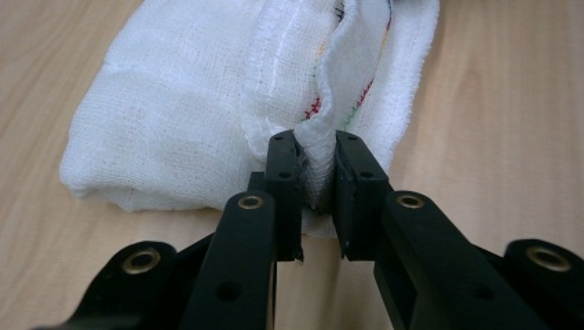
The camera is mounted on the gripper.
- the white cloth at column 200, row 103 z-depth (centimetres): 11
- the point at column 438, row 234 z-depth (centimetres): 6
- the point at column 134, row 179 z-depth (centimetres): 10
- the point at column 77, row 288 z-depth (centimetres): 11
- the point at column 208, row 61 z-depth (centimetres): 12
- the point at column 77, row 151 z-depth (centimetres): 10
